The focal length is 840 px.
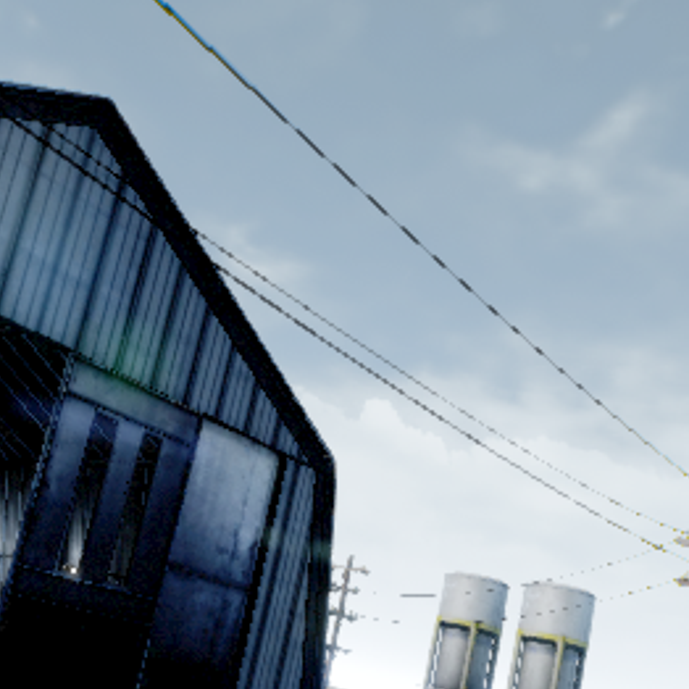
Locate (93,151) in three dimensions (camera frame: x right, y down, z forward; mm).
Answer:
(-6522, -4757, 22123)

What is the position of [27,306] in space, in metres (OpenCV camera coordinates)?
(-7.71, -0.84, 20.06)

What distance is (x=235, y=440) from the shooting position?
25.1 m

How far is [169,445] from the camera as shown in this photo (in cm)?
2285

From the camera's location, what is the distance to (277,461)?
26.4 metres

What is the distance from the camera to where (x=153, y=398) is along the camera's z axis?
22596mm

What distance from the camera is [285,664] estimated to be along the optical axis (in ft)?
84.9

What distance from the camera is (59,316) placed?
20.7m

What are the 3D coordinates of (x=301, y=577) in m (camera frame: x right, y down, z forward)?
(-1.46, 7.74, 26.83)

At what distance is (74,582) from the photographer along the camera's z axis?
19957 millimetres

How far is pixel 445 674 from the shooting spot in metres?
52.5

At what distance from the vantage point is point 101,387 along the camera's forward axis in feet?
69.8
